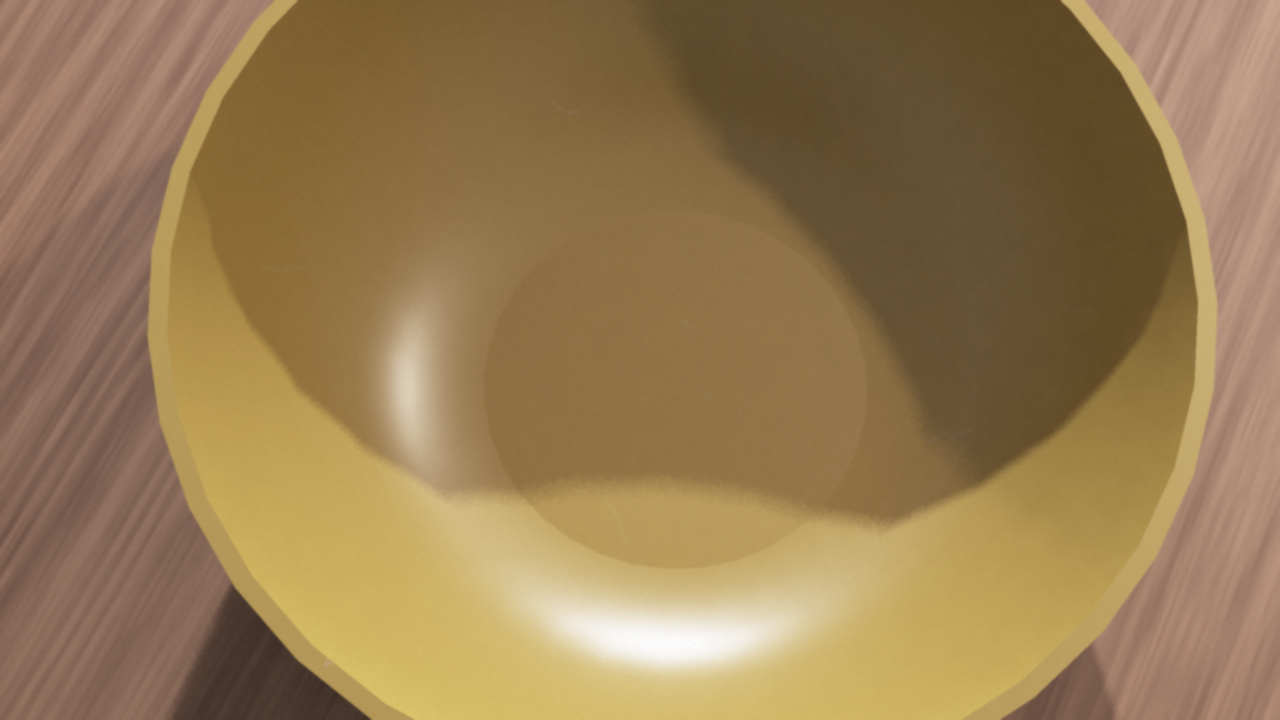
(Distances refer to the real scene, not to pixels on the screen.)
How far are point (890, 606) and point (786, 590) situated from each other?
0.062ft

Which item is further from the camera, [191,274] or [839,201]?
[839,201]

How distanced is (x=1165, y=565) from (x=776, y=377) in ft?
0.247

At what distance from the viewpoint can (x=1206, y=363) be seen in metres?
0.330

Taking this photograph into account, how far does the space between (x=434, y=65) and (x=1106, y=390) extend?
0.426ft

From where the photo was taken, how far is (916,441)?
14.71 inches

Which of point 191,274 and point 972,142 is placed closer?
point 191,274

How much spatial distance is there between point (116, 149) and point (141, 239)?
0.064 feet

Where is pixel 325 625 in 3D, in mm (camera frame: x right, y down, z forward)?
(-48, 41, 326)

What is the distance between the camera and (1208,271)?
0.336m

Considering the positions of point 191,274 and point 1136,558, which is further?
point 191,274

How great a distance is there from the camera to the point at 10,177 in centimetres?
39.7

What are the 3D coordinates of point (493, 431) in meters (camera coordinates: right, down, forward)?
(-0.026, 0.013, 0.375)

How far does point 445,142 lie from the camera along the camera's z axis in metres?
0.383

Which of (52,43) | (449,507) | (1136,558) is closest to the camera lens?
(1136,558)

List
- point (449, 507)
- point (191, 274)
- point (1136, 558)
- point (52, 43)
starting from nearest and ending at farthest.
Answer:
point (1136, 558) → point (191, 274) → point (449, 507) → point (52, 43)

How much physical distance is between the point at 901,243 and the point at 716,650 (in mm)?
83

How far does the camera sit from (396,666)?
330mm

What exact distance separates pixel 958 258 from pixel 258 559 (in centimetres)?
13.7

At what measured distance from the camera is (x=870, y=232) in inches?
15.27

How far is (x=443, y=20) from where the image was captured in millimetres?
375

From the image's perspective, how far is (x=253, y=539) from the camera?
1.074 feet

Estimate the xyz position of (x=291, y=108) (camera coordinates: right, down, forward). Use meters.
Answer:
(-0.059, -0.043, 0.360)
